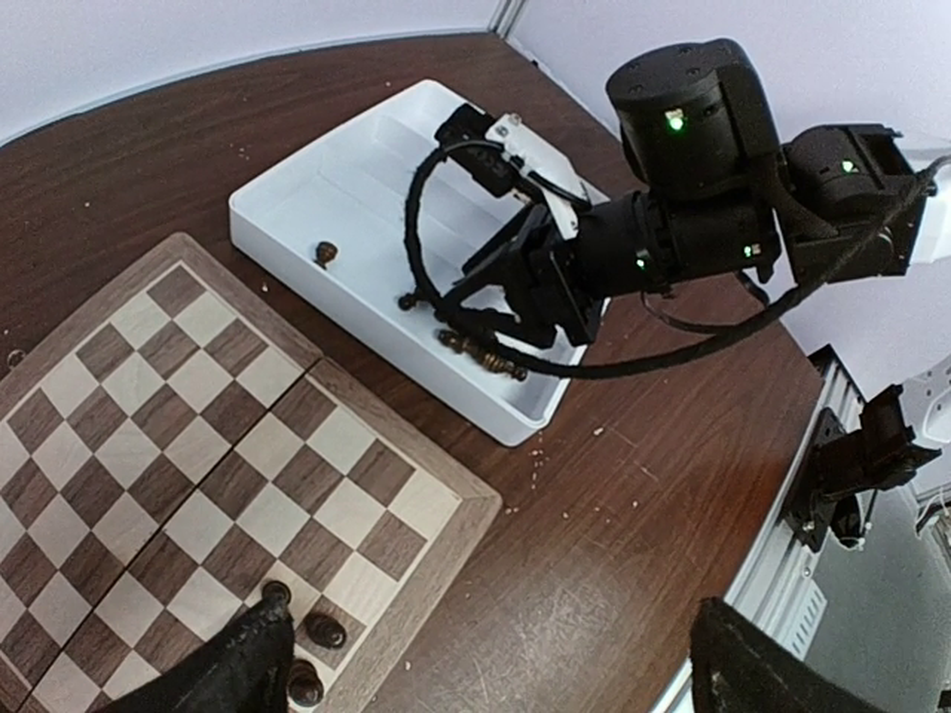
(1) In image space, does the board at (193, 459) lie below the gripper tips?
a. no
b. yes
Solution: a
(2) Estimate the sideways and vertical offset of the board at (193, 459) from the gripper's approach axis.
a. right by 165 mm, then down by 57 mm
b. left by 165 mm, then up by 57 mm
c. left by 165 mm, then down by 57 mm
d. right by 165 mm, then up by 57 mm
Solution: c
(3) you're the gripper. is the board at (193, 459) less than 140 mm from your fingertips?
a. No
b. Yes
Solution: a
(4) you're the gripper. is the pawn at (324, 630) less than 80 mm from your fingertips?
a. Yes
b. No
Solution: b
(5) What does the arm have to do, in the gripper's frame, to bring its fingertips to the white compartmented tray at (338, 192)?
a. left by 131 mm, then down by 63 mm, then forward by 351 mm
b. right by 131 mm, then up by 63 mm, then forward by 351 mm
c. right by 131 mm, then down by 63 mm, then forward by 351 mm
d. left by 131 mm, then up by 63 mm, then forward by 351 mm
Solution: d
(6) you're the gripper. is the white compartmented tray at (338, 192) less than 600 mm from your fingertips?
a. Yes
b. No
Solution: a
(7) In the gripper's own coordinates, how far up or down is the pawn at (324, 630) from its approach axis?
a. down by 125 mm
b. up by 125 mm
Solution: a
